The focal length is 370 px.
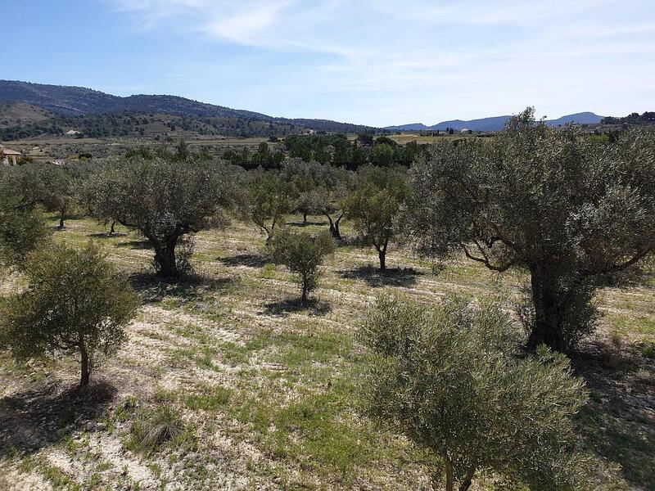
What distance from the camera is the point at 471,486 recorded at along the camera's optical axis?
39.1 ft

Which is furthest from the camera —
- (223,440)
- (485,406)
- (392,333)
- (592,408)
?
(592,408)

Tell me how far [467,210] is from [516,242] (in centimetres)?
327

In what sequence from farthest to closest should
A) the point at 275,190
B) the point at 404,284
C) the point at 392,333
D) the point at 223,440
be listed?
the point at 275,190, the point at 404,284, the point at 223,440, the point at 392,333

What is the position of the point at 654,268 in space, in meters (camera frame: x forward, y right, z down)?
(39.16, 34.45, 2.46)

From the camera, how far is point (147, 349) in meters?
19.9

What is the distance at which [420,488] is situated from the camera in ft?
38.5

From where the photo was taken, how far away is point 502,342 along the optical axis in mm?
9648

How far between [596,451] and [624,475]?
102 centimetres

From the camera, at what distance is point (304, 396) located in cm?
1627

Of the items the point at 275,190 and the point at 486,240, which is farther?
the point at 275,190

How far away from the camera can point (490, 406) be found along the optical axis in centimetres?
764

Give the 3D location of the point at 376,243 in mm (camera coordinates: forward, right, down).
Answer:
(39438, 5168, -217)

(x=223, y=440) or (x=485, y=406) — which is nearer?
(x=485, y=406)

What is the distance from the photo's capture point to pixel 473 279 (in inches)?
1395

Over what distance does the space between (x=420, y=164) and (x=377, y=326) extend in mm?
18552

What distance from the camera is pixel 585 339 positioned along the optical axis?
22875 mm

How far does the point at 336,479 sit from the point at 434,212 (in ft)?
48.9

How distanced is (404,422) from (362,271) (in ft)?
99.3

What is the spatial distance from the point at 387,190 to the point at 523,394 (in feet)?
110

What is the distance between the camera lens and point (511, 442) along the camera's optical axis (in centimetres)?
789

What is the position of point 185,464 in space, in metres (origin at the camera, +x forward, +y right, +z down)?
(12.35, -4.72, 7.28)

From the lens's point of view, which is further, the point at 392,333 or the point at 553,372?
the point at 392,333
